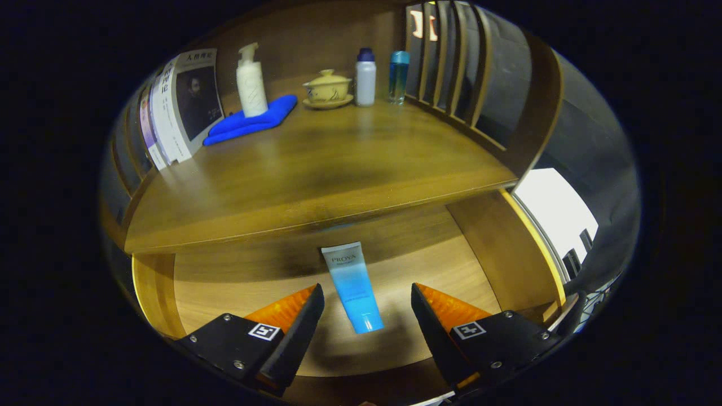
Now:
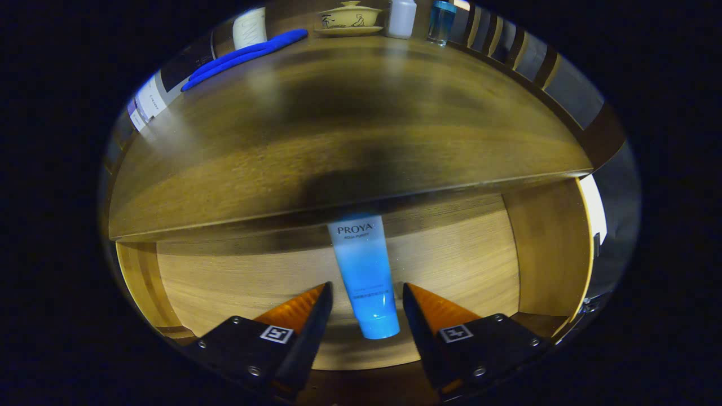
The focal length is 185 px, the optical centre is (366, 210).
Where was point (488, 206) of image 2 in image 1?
[444, 235]
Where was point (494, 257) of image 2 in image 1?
[458, 271]
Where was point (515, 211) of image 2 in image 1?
[470, 234]
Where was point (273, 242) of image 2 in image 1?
[277, 270]
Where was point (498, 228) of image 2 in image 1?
[458, 249]
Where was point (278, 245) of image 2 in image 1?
[286, 273]
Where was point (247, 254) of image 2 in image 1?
[261, 280]
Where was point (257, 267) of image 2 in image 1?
[268, 290]
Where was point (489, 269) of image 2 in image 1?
[457, 281]
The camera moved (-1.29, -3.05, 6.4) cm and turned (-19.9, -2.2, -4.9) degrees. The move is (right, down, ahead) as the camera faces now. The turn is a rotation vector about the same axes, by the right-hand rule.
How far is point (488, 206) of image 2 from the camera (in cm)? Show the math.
In image 1: (444, 235)
Lens distortion: too large to triangulate
Estimated depth ≈ 16.9 cm
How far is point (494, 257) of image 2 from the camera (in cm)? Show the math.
In image 1: (458, 271)
Lens distortion: too large to triangulate
Estimated depth ≈ 15.3 cm
